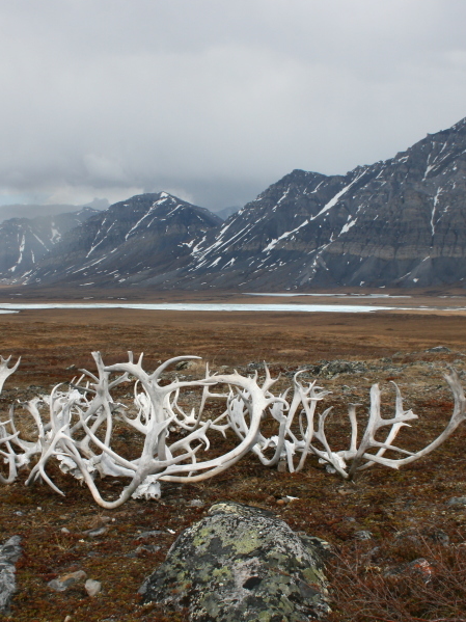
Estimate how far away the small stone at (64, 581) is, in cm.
482.0
